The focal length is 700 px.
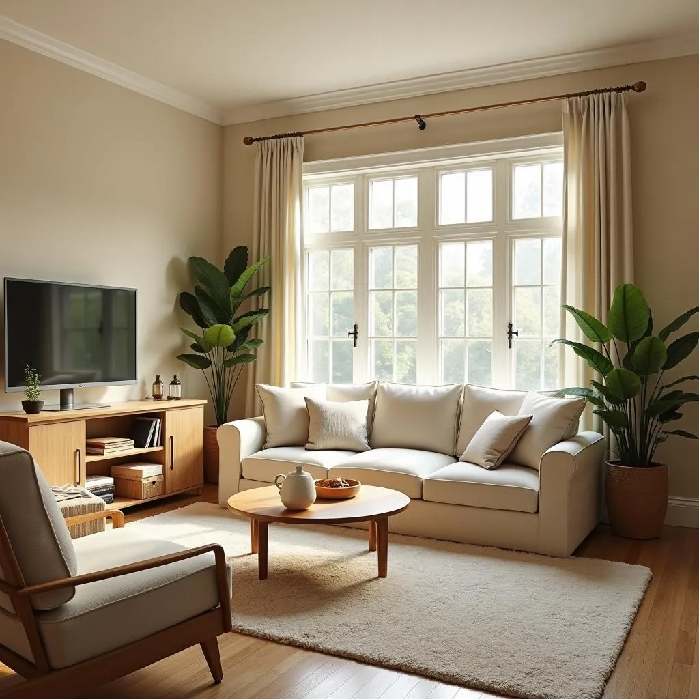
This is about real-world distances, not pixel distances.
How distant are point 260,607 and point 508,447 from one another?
1820mm

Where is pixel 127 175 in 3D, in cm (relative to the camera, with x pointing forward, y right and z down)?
(524, -166, -130)

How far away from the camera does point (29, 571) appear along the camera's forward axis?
1983 millimetres

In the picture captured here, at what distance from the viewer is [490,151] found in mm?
5070

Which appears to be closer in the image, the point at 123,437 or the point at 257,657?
the point at 257,657

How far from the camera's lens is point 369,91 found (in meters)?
5.46

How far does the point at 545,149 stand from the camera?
16.2 feet

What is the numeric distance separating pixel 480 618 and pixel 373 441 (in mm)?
2080

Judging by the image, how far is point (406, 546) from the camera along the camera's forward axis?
400 cm

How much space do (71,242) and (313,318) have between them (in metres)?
2.00

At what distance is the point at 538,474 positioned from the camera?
4.07m

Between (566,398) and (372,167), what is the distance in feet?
7.84

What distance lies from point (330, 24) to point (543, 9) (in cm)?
128

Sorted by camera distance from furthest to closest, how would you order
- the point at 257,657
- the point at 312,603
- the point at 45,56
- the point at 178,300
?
the point at 178,300 > the point at 45,56 > the point at 312,603 > the point at 257,657

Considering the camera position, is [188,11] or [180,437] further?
[180,437]

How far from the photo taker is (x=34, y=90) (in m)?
4.54

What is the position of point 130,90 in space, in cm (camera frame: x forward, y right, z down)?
(527, -164, -195)

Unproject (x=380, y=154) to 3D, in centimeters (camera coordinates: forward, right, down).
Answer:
(548, 24, -152)

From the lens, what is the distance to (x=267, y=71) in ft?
16.9

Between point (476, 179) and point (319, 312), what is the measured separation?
1664mm

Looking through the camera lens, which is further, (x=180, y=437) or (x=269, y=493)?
(x=180, y=437)

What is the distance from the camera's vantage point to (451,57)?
487cm

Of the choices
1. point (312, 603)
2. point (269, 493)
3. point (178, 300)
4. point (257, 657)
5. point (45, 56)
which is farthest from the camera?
point (178, 300)
